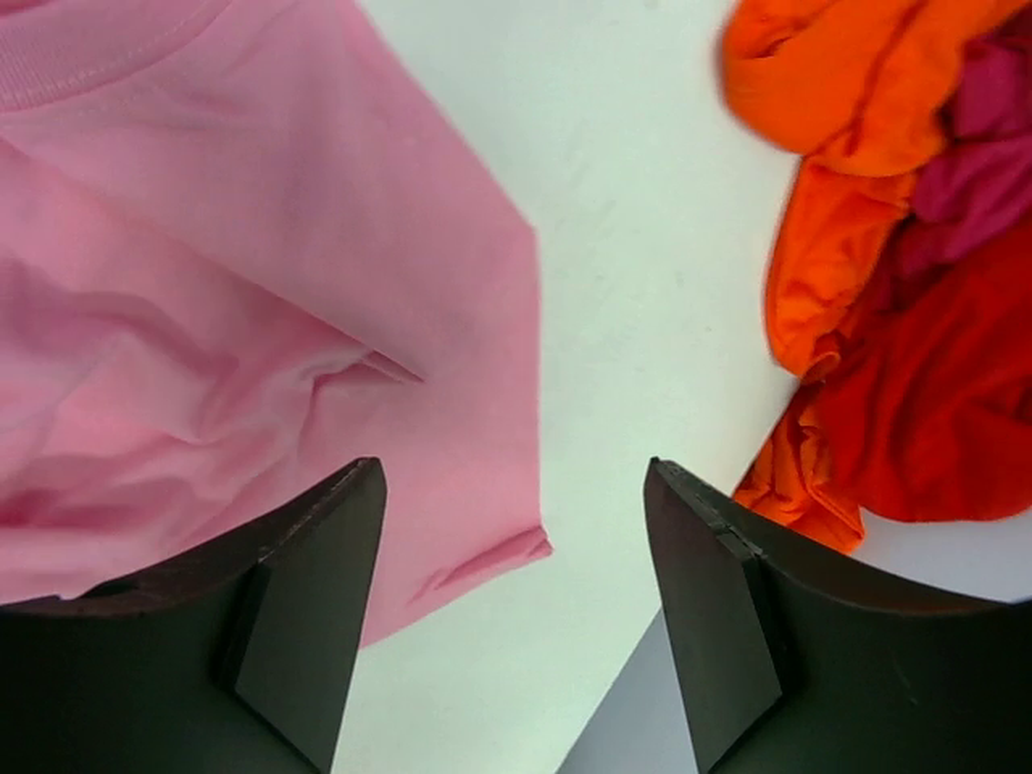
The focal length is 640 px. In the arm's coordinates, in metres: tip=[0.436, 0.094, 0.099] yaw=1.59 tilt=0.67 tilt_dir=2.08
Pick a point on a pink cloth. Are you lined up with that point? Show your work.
Pink cloth: at (270, 274)
Where the gripper would land, going straight down: (350, 322)
Error right in the picture ≈ -0.024 m
Error up in the picture ≈ 0.023 m
Picture right, in the arm's axes = (cos(yaw), sin(yaw)) = (cos(1.59), sin(1.59)) = (-0.019, 1.000)
Picture up, in the arm's axes = (-sin(yaw), cos(yaw)) = (-1.000, -0.019)
Move = error right · picture right + error up · picture up = -0.024 · (-0.019, 1.000) + 0.023 · (-1.000, -0.019) = (-0.023, -0.024) m
Goal = tip + move = (0.436, 0.094) + (-0.023, -0.024) = (0.413, 0.070) m
Distance to move = √((-0.023)² + (-0.024)²) = 0.033 m
Lined up (within 0.02 m)? 0.033 ≥ 0.02, so no
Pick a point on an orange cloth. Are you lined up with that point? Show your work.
Orange cloth: at (844, 81)
Where the gripper would land, going straight down: (350, 322)
Error right in the picture ≈ 0.249 m
Error up in the picture ≈ 0.058 m
Picture right, in the arm's axes = (cos(yaw), sin(yaw)) = (cos(1.59), sin(1.59)) = (-0.019, 1.000)
Picture up, in the arm's axes = (-sin(yaw), cos(yaw)) = (-1.000, -0.019)
Move = error right · picture right + error up · picture up = 0.249 · (-0.019, 1.000) + 0.058 · (-1.000, -0.019) = (-0.063, 0.248) m
Goal = tip + move = (0.436, 0.094) + (-0.063, 0.248) = (0.373, 0.342) m
Distance to move = √((-0.063)² + 0.248²) = 0.256 m
Lined up (within 0.02 m)? 0.256 ≥ 0.02, so no
